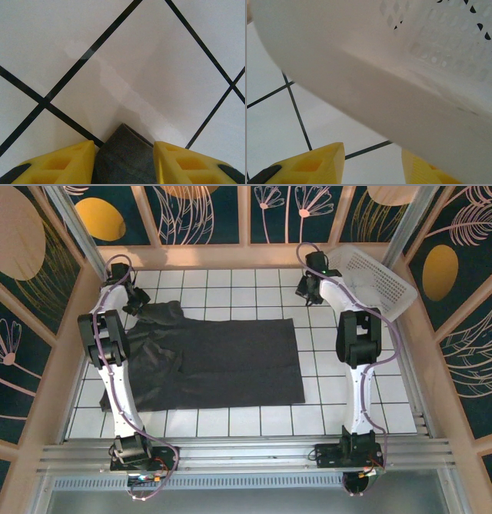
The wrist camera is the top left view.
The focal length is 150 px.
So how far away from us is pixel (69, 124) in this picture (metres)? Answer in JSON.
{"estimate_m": 0.090}

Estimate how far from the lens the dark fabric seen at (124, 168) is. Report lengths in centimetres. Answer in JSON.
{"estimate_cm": 9.6}

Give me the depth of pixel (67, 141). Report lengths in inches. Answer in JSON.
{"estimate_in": 3.6}

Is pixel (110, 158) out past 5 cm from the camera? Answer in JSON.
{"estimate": true}

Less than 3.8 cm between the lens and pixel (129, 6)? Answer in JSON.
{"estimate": false}

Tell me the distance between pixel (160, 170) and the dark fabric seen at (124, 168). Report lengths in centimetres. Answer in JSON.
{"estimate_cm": 2.6}

